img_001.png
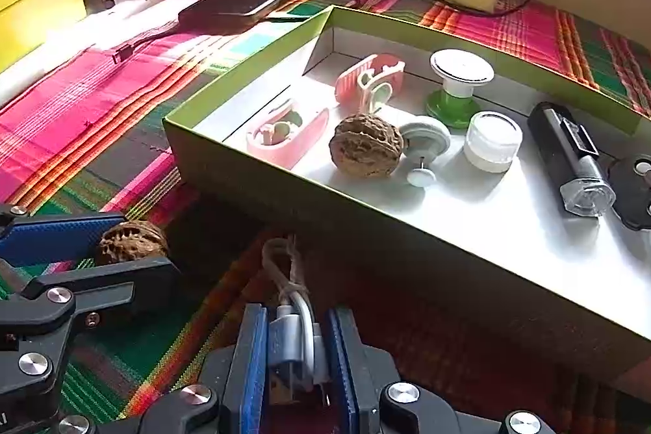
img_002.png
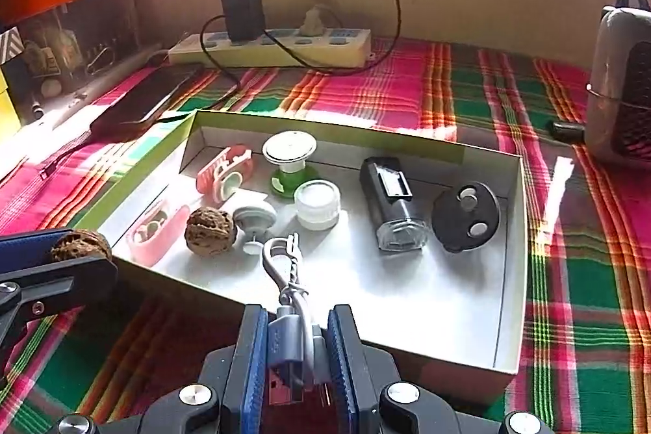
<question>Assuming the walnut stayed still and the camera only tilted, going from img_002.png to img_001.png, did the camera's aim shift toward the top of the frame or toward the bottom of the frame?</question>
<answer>toward the bottom of the frame</answer>
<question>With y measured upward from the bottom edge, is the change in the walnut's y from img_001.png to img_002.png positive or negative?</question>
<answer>negative</answer>
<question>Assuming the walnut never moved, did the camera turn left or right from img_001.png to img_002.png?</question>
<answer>right</answer>
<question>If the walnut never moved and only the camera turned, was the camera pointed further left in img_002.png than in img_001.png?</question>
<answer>no</answer>
